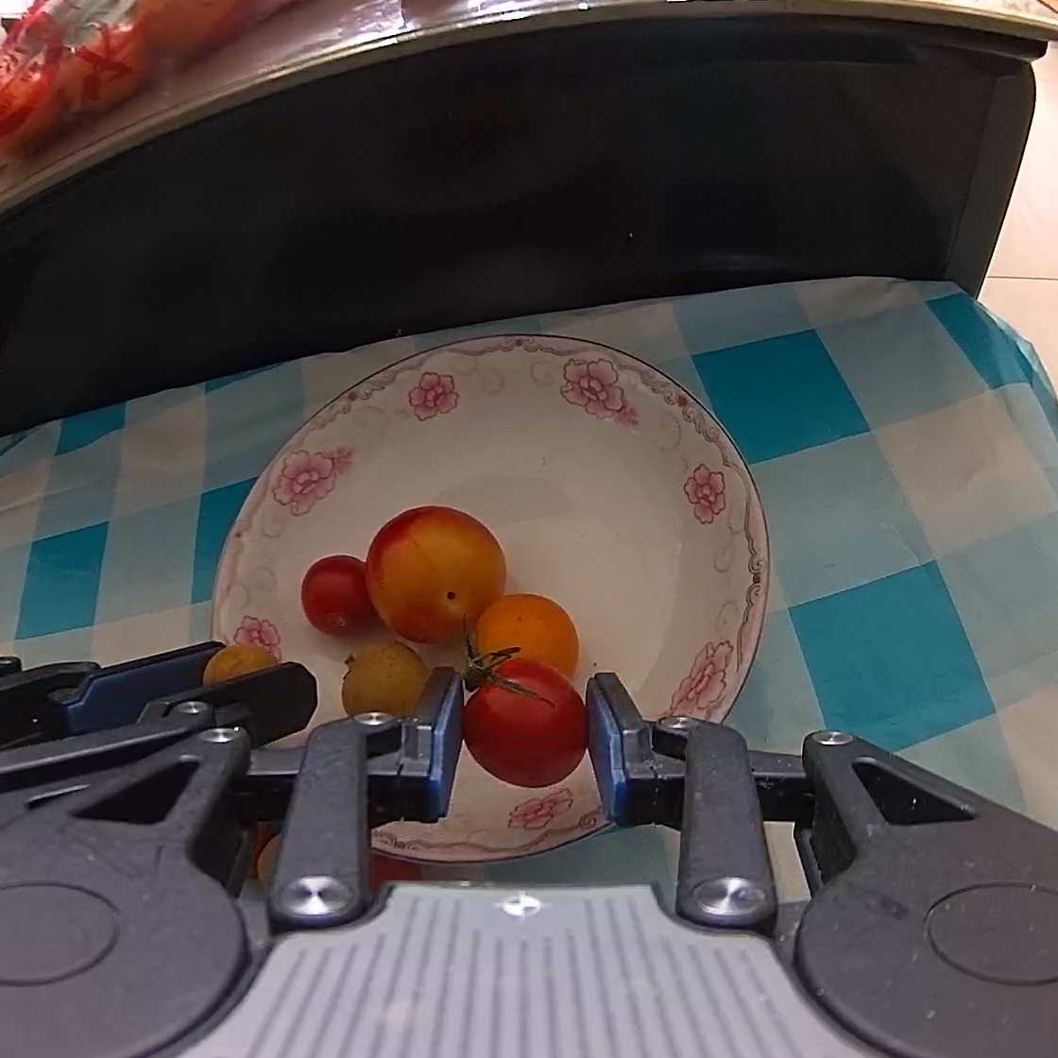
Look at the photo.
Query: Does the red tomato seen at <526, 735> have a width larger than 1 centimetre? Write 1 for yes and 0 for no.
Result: 1
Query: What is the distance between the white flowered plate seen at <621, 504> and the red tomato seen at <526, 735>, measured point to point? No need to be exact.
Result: ~12 centimetres.
